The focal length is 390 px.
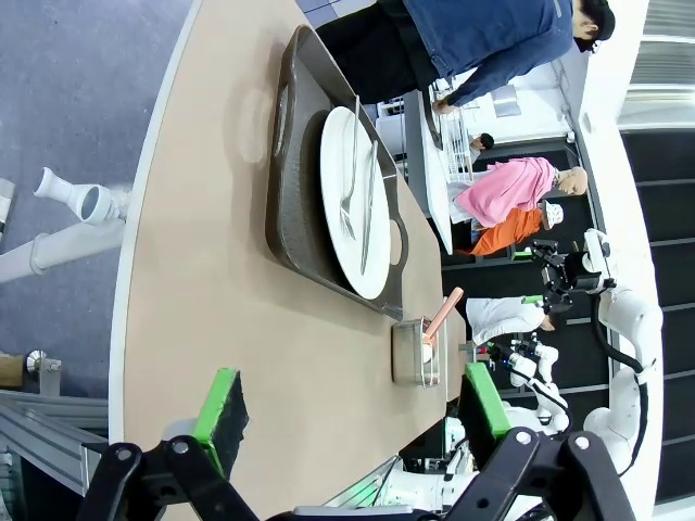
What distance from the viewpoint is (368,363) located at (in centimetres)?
55.1

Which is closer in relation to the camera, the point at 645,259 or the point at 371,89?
the point at 371,89

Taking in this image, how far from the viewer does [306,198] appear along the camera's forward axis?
40.5 centimetres

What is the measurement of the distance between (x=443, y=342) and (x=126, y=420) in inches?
45.11

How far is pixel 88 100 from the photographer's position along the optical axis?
38.79 inches

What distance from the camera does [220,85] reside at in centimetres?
28.7

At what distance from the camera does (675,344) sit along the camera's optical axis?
3.123m

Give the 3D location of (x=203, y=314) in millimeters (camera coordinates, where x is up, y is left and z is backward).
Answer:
(-32, 97, -253)

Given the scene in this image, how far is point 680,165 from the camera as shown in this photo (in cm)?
322.1

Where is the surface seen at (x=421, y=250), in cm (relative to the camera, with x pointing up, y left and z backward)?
(4.2, -19.5, -101.3)

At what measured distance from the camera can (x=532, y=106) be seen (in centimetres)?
379.9

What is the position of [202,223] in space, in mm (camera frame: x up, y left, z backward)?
(30, 100, -260)

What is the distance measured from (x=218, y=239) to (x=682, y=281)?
15.502 ft

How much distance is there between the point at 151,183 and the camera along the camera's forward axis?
0.714ft

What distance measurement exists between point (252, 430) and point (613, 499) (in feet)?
0.878

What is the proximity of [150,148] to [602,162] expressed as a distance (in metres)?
4.627

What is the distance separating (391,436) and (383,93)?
1.091m

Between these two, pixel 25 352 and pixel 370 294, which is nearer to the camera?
pixel 370 294

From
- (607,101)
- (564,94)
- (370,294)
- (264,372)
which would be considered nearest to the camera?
(264,372)

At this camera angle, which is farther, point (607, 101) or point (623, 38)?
point (607, 101)

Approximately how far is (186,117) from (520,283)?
4326 millimetres

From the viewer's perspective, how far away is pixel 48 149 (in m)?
0.864

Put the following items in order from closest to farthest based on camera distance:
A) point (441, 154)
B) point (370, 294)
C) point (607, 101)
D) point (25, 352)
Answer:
point (370, 294) < point (25, 352) < point (441, 154) < point (607, 101)
